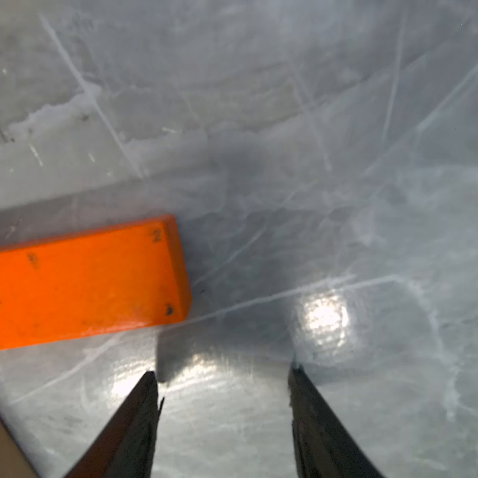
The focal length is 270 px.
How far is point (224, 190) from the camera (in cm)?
8.6
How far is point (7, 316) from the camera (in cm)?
8.3
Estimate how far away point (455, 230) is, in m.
0.086
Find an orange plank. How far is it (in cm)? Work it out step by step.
Location: (102, 281)
Endpoints: (27, 244), (47, 342)
Size in the image = √((47 − 27)² + (342 − 244)²) = 100 px
True size ≈ 2.9 cm
Distance from the camera = focal length × true size ÷ size in the image = 270 × 2.9 ÷ 100 = 7.8 cm
